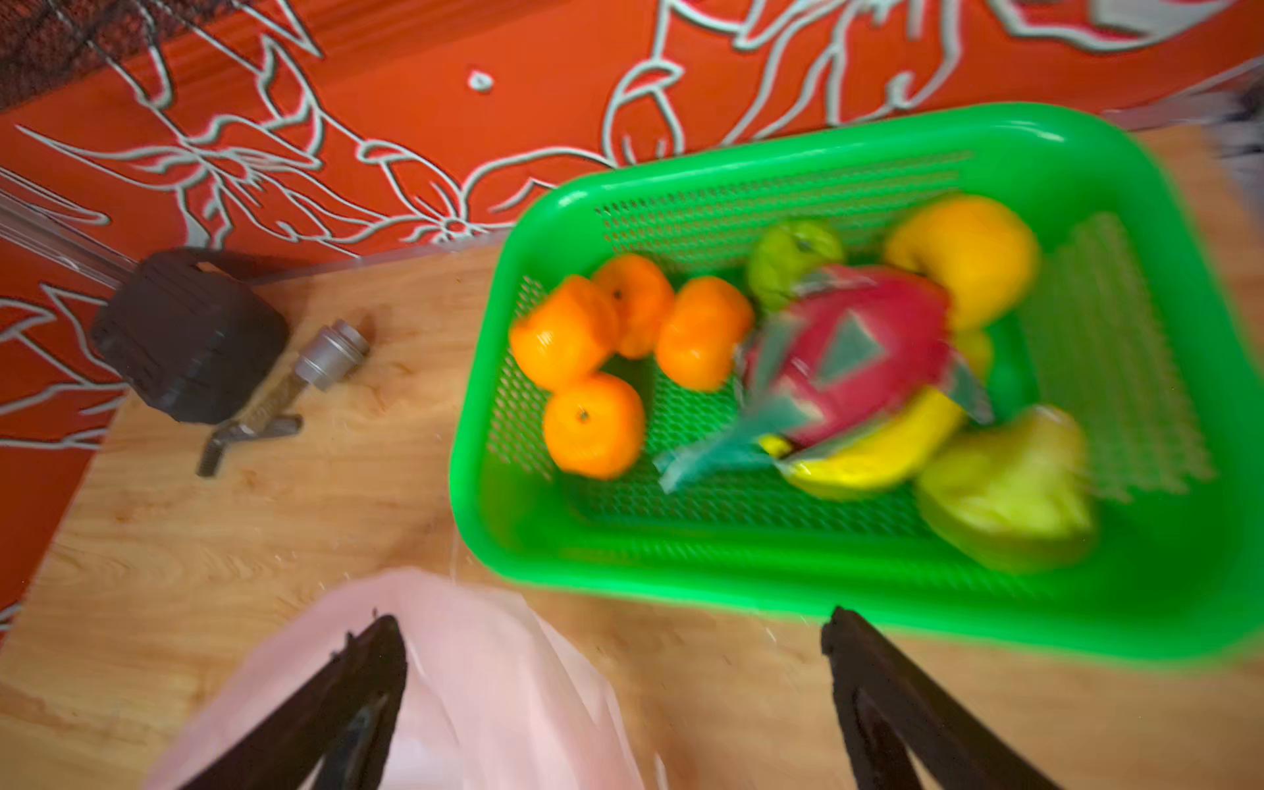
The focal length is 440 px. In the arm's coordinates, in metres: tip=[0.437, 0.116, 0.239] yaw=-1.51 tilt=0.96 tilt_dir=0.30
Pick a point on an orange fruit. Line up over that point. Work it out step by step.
Orange fruit: at (594, 413)
Where the gripper would land: (723, 618)
Offset right in the image ≈ -0.068 m
Offset up in the image ≈ 0.121 m
Image right, in the arm's axes = (cos(yaw), sin(yaw)) = (cos(-1.51), sin(-1.51)) = (0.061, -0.998)
Image up, in the arm's axes = (-sin(yaw), cos(yaw)) = (0.998, 0.061)
Move = offset right · image right + offset up · image up = -0.068 · (0.061, -0.998) + 0.121 · (0.998, 0.061) = (0.117, 0.075) m
New position = tip + move = (0.437, 0.116) + (0.117, 0.075) = (0.554, 0.191) m
Distance to move = √(0.117² + 0.075²) = 0.139 m
Lined up to begin with (within 0.02 m)? 0.139 ≥ 0.02, so no
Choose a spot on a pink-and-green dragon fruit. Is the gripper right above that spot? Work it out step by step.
Pink-and-green dragon fruit: at (840, 357)
Where the gripper would land: (723, 618)
Offset right in the image ≈ 0.082 m
Offset up in the image ≈ 0.112 m
Image right, in the arm's axes = (cos(yaw), sin(yaw)) = (cos(-1.51), sin(-1.51)) = (0.061, -0.998)
Image up, in the arm's axes = (-sin(yaw), cos(yaw)) = (0.998, 0.061)
Move = offset right · image right + offset up · image up = 0.082 · (0.061, -0.998) + 0.112 · (0.998, 0.061) = (0.117, -0.075) m
New position = tip + move = (0.437, 0.116) + (0.117, -0.075) = (0.554, 0.041) m
Distance to move = √(0.117² + (-0.075)²) = 0.139 m
Lined up (within 0.02 m)? 0.139 ≥ 0.02, so no
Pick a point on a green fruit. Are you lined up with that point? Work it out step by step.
Green fruit: at (800, 245)
Where the gripper would land: (723, 618)
Offset right in the image ≈ 0.082 m
Offset up in the image ≈ 0.207 m
Image right, in the arm's axes = (cos(yaw), sin(yaw)) = (cos(-1.51), sin(-1.51)) = (0.061, -0.998)
Image up, in the arm's axes = (-sin(yaw), cos(yaw)) = (0.998, 0.061)
Move = offset right · image right + offset up · image up = 0.082 · (0.061, -0.998) + 0.207 · (0.998, 0.061) = (0.212, -0.069) m
New position = tip + move = (0.437, 0.116) + (0.212, -0.069) = (0.649, 0.047) m
Distance to move = √(0.212² + (-0.069)²) = 0.223 m
Lined up (within 0.02 m)? 0.223 ≥ 0.02, so no
